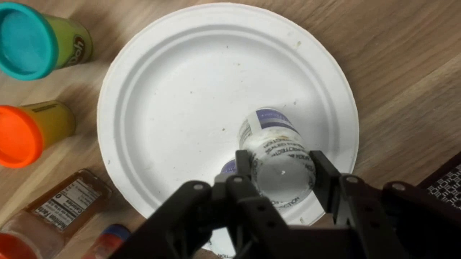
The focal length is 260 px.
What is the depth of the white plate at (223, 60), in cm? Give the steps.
True size: about 20.2 cm
Opposite edges: (98, 127), (343, 73)
Apparent size = sqrt((343 - 98)^2 + (127 - 73)^2) = 251 px
Depth = focal length * true size / apparent size = 260 * 20.2 / 251 = 20.9 cm
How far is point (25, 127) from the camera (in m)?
0.20
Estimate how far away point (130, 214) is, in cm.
28.5
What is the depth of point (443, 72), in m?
0.20
